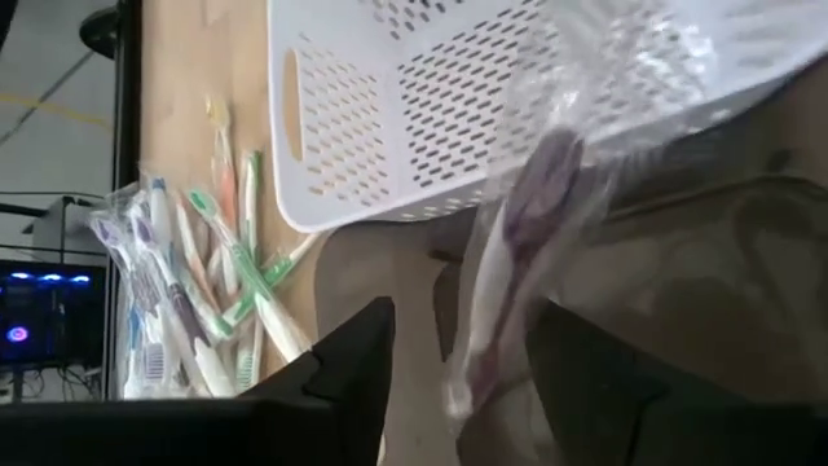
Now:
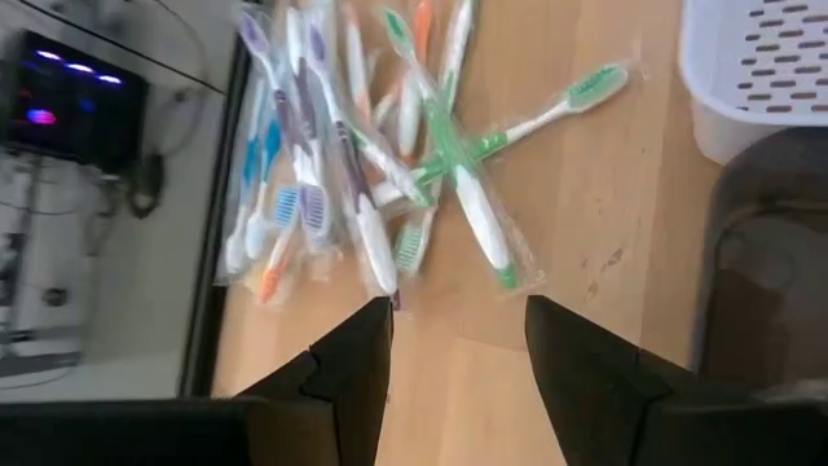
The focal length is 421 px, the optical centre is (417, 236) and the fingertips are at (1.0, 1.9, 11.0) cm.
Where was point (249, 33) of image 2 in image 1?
[102, 233]
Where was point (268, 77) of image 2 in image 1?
[125, 262]
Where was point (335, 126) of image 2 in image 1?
[171, 288]
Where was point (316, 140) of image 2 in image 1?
[159, 304]
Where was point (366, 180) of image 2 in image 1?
[200, 325]
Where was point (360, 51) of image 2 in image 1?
[187, 224]
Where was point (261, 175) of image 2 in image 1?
[131, 343]
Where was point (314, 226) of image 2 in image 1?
[158, 377]
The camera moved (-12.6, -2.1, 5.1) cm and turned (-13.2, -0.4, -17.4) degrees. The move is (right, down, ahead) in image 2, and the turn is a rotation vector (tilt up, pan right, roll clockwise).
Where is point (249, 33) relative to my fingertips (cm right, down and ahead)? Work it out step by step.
Same point in image 1: (102, 233)
Lens distortion: small
Without the rotation = (102, 233) rotated by (13.2, 0.4, 17.4) degrees = (120, 36)
Parallax in x = 120 − 249 = -129 px
Pixels from centre = 120 − 417 = -297 px
Depth = (focal length × move right − pixels from centre × move ahead) ÷ parallax = (421 × (-12.6) − (-297) × 5.1) ÷ (-129) = (-5304.6 − (-1514.7)) ÷ (-129) = -3789.9 ÷ (-129) = 29.4 cm
Right of the camera ≈ -11.9 cm
Down from the camera ≈ -14.4 cm
Offset = (right, down, depth) − fingertips = (-11.9, -14.4, 29.4) − (1.0, 1.9, 11.0) = (-12.9, -16.3, 18.4) cm
Between the fingers? no
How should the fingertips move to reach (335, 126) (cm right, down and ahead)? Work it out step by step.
Same point in image 1: (171, 288)
Lens distortion: small
Without the rotation = (171, 288) rotated by (13.2, 0.4, 17.4) degrees = (181, 115)
Parallax in x = 181 − 335 = -154 px
Pixels from centre = 181 − 417 = -236 px
Depth = (focal length × move right − pixels from centre × move ahead) ÷ parallax = (421 × (-12.6) − (-236) × 5.1) ÷ (-154) = (-5304.6 − (-1203.6)) ÷ (-154) = -4101 ÷ (-154) = 26.6 cm
Right of the camera = (x − centre x) × depth ÷ focal length = (335 − 417) × 26.6 ÷ 421 = -5.2 cm
Down from the camera = (y − centre y) × depth ÷ focal length = (126 − 236) × 26.6 ÷ 421 = -7.0 cm
Offset = (right, down, depth) − fingertips = (-5.2, -7.0, 26.6) − (1.0, 1.9, 11.0) = (-6.2, -8.9, 15.6) cm
Between the fingers? no
